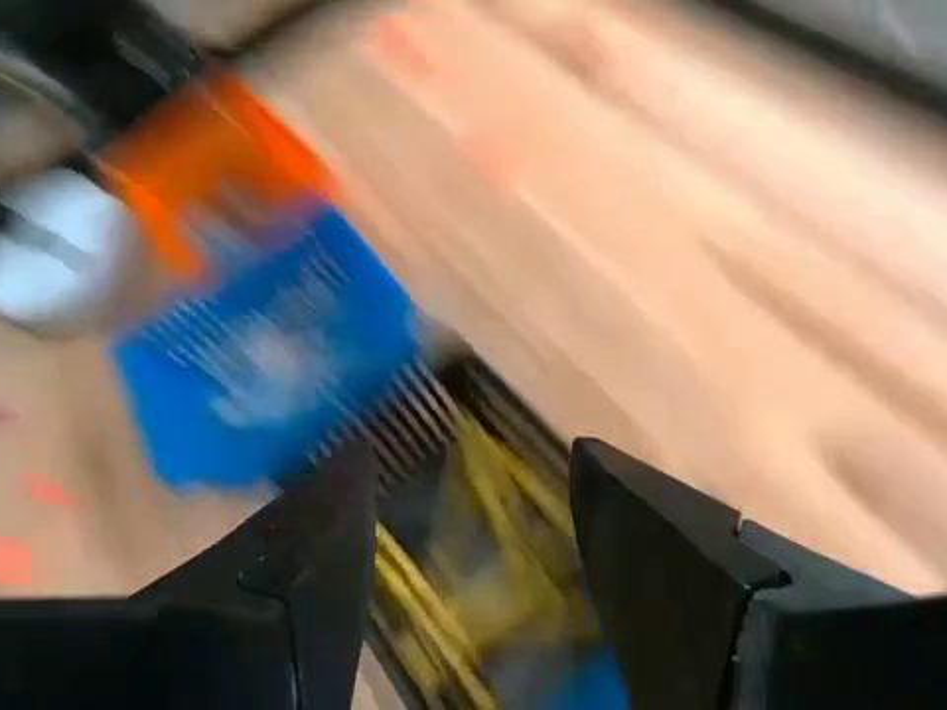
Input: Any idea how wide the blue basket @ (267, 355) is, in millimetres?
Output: 154 mm
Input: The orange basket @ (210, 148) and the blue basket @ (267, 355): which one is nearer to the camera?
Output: the blue basket
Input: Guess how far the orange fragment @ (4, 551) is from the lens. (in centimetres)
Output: 39.7 cm
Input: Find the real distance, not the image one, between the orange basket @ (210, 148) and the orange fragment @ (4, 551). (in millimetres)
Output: 306 mm
